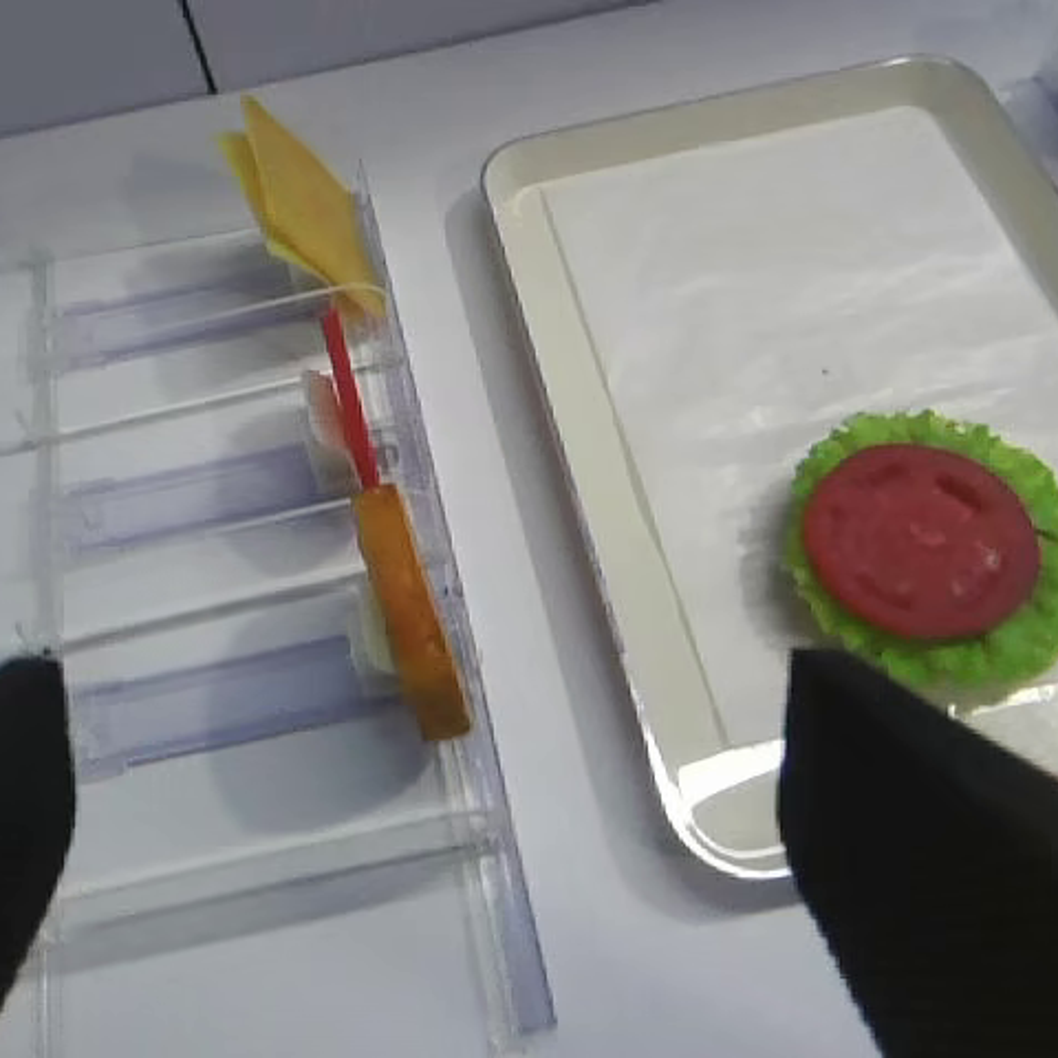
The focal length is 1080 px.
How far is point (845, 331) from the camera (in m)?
0.495
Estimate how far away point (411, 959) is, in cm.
38.5
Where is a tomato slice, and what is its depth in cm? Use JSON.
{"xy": [918, 538], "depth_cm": 41.4}
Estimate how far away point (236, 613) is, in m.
0.460
